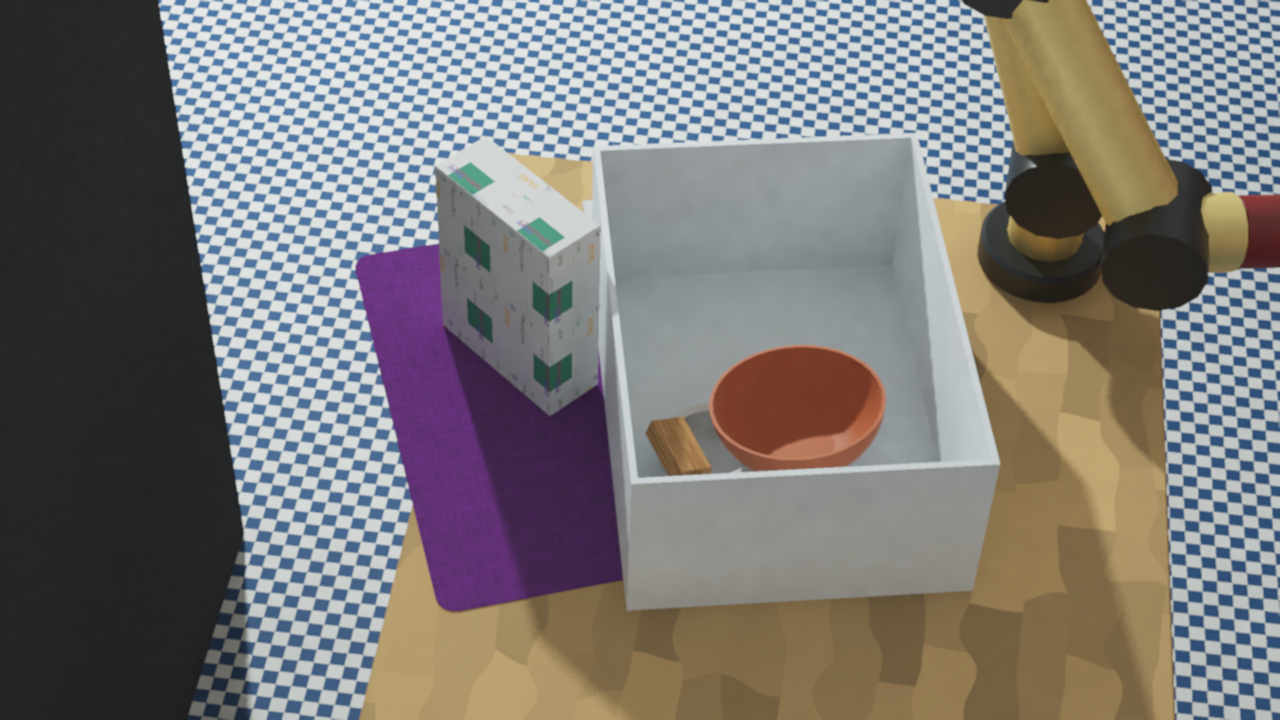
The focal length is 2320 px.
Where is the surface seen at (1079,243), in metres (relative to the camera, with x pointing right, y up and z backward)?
(0.424, 0.112, -2.235)

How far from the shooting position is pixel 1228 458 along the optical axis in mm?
3040

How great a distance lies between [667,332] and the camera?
2195mm

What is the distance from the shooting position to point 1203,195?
6.783 ft

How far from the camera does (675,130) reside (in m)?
3.446

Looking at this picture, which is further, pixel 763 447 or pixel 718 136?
pixel 718 136

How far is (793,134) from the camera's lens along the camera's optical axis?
3.447m

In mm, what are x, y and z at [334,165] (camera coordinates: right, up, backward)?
(-445, 283, -3375)

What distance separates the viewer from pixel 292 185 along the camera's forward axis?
10.973 feet

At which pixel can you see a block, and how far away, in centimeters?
[677,447], 203.3 centimeters

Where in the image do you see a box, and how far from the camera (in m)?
(519, 274), 2.028 m

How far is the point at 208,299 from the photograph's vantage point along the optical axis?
3.187m

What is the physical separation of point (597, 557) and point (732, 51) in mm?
1695

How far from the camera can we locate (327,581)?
2.867 meters

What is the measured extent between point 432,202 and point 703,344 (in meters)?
1.216

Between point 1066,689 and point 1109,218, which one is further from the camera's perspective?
point 1109,218

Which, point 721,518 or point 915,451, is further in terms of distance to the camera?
point 915,451

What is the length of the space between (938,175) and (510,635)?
5.305 feet

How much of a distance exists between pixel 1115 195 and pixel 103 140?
36.58 inches
